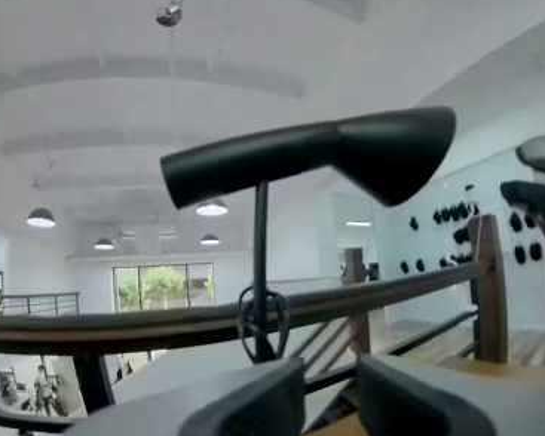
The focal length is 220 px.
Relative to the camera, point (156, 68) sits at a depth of 2.96 meters.
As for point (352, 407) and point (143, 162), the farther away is point (143, 162).
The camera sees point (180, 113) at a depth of 3.82 meters.
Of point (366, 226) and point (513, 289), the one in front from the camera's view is point (513, 289).
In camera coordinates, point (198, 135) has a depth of 4.42 meters.
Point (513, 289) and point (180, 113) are 6.06 meters apart.
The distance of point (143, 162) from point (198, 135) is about 1.48 meters.
